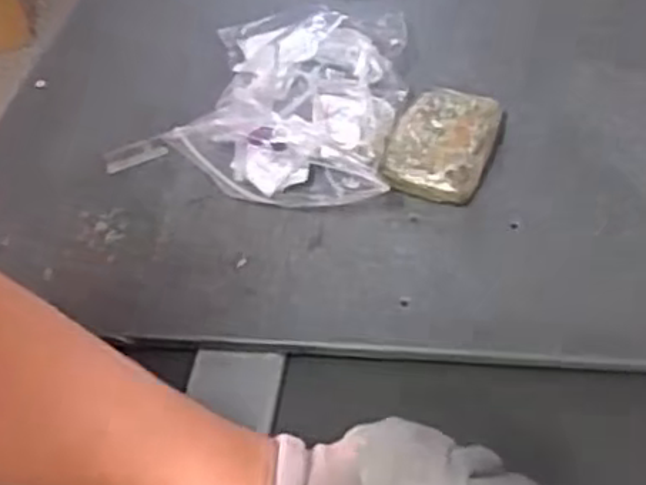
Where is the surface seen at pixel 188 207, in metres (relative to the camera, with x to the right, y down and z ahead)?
(-0.083, -0.023, 0.543)

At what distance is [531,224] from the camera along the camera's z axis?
514mm

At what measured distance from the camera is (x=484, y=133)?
535 mm

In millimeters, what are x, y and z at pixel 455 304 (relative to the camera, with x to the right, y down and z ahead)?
(77, 36, 484)

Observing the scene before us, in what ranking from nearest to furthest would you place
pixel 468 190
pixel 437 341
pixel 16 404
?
pixel 16 404
pixel 437 341
pixel 468 190

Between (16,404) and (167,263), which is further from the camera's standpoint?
(167,263)

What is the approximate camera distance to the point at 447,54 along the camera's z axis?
0.777 m

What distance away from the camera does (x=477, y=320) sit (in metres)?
0.476

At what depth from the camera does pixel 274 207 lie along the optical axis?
1.749 feet

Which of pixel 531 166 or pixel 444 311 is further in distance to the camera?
pixel 531 166

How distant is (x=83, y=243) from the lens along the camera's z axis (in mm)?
531

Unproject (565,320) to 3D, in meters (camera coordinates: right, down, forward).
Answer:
(0.139, 0.045, 0.472)

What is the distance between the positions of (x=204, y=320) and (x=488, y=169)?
198 millimetres

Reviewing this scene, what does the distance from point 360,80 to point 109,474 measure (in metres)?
0.324

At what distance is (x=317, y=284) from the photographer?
50.1cm

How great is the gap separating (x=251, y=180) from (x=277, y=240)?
0.051 m

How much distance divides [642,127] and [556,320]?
0.576 feet

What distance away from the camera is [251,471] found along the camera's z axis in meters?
0.351

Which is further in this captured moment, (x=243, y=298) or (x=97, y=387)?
(x=243, y=298)

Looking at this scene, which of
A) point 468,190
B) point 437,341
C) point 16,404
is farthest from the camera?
point 468,190

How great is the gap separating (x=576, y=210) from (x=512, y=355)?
0.116 metres

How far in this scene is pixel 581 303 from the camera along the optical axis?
479 mm

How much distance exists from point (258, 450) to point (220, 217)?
0.669 feet
